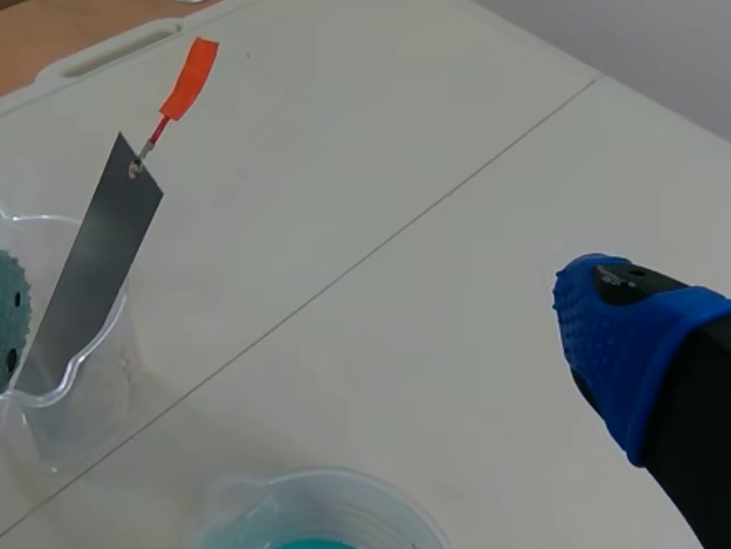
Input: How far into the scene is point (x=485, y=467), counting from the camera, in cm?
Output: 32.0 cm
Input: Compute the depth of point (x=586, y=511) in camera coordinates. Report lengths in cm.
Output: 31.2 cm
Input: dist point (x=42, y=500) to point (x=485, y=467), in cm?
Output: 20.8 cm
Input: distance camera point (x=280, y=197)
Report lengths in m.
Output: 0.411 m
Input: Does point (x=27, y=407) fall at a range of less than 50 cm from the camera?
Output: yes
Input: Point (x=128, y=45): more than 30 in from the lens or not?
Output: no
